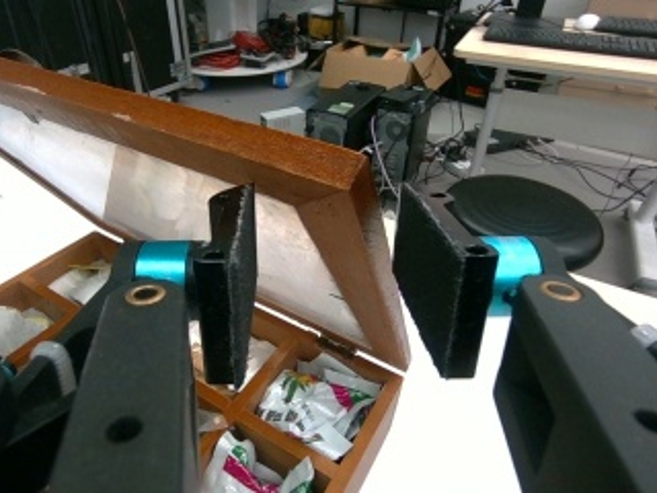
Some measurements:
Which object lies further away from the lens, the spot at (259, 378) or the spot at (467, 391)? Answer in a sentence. Between the spot at (259, 378) and the spot at (467, 391), the greater distance from the camera belongs to the spot at (467, 391).
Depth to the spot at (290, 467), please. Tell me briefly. The spot at (290, 467) is at a depth of 21.1 cm.
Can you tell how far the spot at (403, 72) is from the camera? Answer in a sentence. The spot at (403, 72) appears at a camera distance of 233.9 cm.
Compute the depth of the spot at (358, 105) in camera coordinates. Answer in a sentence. The distance from the camera to the spot at (358, 105) is 165.7 cm.
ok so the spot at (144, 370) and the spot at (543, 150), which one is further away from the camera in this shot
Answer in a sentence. Out of the spot at (144, 370) and the spot at (543, 150), the one further from the camera is the spot at (543, 150).
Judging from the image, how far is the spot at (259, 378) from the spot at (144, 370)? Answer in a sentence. A string stretched from the spot at (259, 378) to the spot at (144, 370) would measure 19.4 cm.
